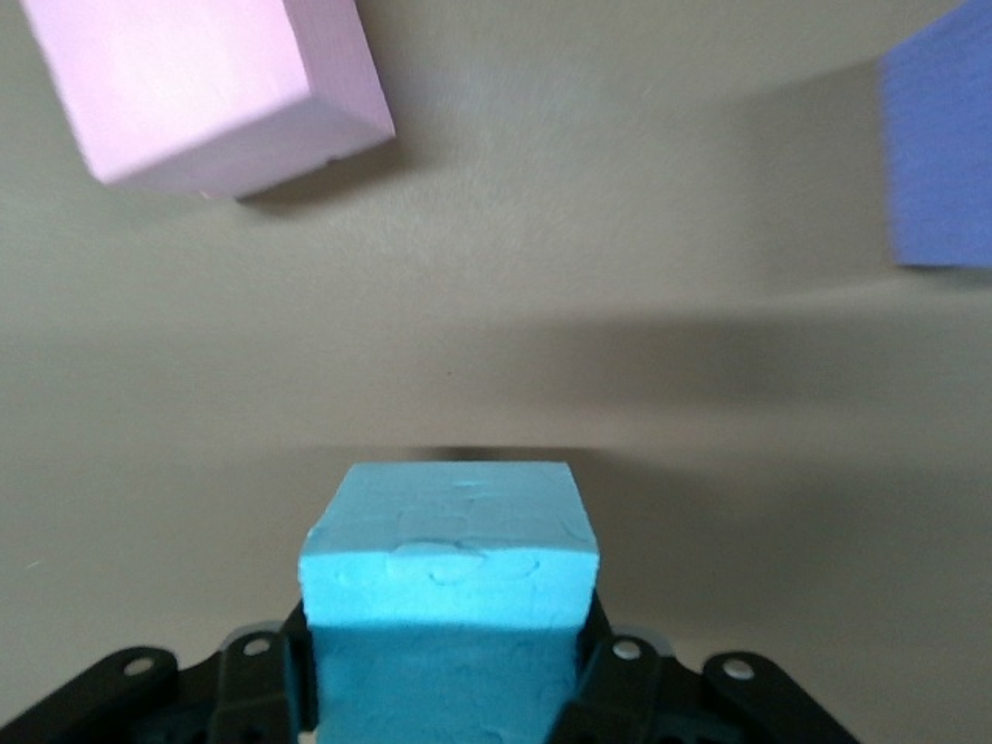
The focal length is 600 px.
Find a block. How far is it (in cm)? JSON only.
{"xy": [450, 572], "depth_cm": 12.0}
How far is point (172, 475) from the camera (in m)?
0.244
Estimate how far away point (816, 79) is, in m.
0.179
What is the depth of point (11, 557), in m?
0.264
